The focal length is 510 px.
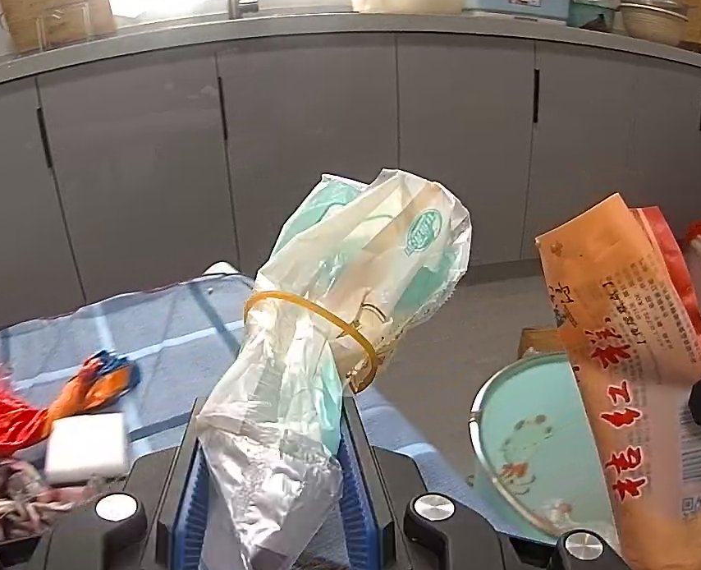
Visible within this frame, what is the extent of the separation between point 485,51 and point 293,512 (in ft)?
4.29

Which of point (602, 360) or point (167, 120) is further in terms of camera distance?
point (167, 120)

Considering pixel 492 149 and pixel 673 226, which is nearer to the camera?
pixel 492 149

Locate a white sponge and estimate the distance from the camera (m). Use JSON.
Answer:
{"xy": [86, 444], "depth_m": 0.286}

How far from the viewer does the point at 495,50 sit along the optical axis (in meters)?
1.18

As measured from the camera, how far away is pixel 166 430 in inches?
13.45

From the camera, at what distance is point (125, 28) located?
1.38 m

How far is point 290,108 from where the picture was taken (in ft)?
3.71

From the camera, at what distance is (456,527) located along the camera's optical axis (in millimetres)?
75

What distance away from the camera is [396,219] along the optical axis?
16.2 centimetres

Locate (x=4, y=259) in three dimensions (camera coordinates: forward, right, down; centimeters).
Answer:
(110.3, -89.7, -6.9)

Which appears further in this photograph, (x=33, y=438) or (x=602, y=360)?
(x=33, y=438)

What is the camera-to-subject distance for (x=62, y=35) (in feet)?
4.04

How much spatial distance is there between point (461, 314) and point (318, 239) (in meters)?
1.29

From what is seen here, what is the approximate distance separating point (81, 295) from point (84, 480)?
1094 millimetres

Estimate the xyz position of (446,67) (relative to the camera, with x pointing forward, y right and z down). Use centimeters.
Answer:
(117.1, 25.5, -53.6)

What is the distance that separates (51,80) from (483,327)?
1250 millimetres

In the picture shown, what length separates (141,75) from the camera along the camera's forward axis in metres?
1.00
